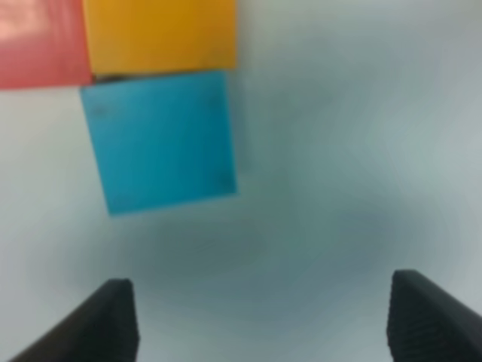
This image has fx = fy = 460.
Query: For a viewer looking at a mirror reflection of this photo, which item sits on the left-hand side, the orange block at <136, 37> or the red block at <42, 32>?
Result: the orange block
Query: With x set to the red block at <42, 32>'s center column, would img[:, :x] contain the blue block at <160, 130>'s center?
Result: no
Query: Turn the image upside down: which of the red block at <42, 32> or the blue block at <160, 130> would now appear higher?
Result: the blue block
Query: Which of the orange block at <136, 37> or the blue block at <160, 130> would a wiper moving upward from the image's bottom border reach sooner?
Result: the blue block
